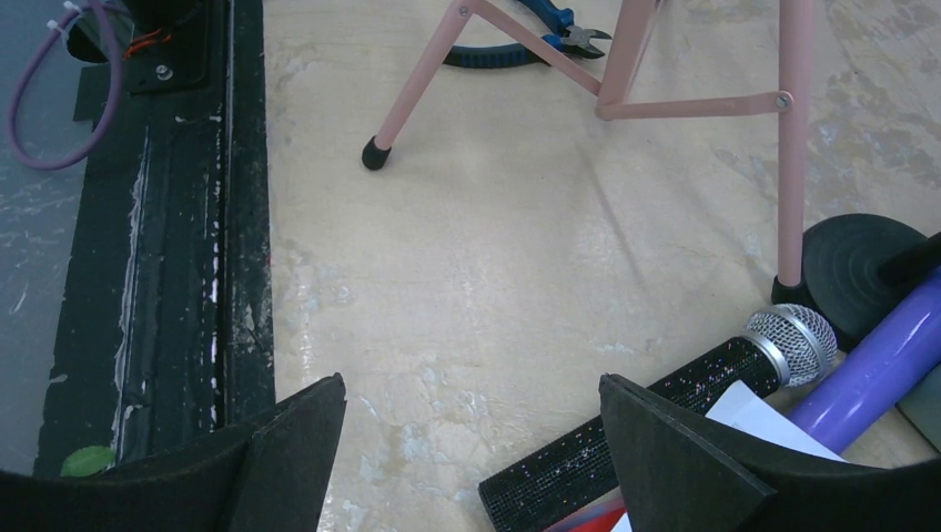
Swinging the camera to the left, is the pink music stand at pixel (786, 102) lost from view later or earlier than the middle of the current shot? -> earlier
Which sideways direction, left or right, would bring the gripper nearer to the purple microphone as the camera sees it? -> right
